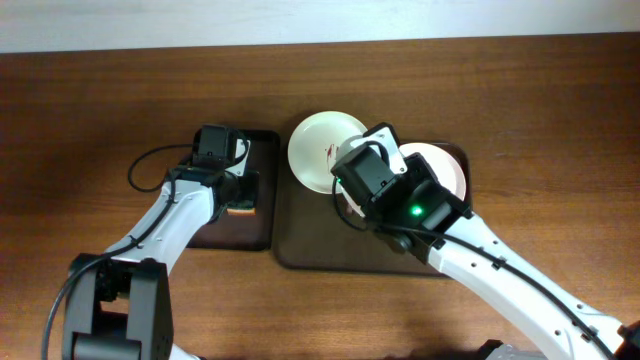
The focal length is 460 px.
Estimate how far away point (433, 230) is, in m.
0.483
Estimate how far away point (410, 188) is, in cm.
55.5
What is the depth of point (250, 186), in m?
0.821
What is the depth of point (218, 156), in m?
0.701
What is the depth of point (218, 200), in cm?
66.5
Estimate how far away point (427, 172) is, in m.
0.643
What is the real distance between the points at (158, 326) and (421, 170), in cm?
39.2
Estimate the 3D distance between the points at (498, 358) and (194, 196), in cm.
48.4
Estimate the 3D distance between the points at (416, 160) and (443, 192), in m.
0.142
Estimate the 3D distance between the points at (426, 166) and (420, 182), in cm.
2.6
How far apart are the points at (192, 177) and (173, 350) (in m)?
0.227
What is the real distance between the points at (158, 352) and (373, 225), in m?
0.284
